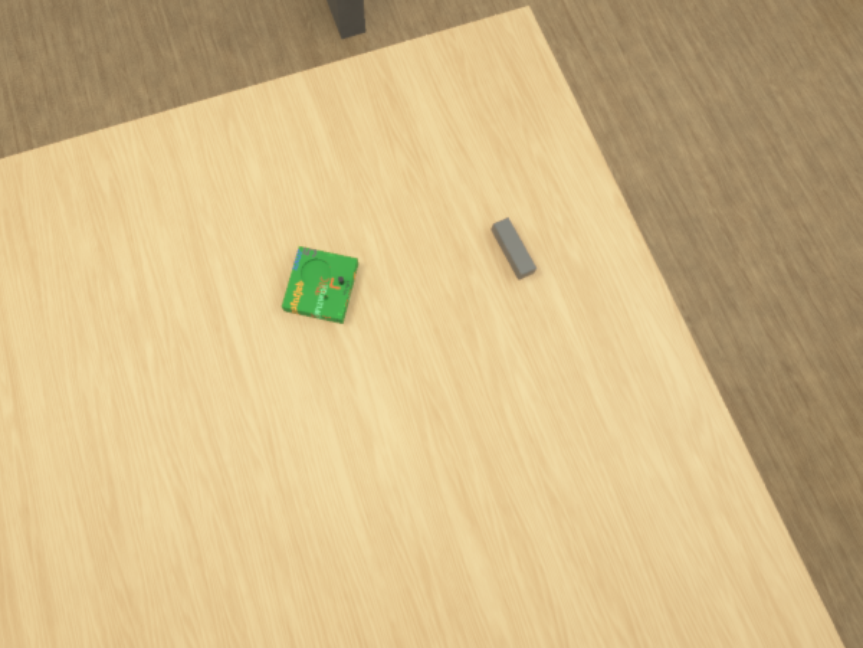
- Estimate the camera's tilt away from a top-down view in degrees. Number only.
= 17
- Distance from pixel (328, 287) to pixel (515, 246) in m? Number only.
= 0.184
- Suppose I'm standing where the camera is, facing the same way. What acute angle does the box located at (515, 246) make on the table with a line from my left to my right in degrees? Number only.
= 64
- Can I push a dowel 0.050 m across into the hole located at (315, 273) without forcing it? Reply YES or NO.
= NO
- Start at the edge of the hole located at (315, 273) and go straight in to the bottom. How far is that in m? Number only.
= 0.003
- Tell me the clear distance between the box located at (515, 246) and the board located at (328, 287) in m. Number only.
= 0.136
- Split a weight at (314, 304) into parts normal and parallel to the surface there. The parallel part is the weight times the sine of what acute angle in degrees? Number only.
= 1
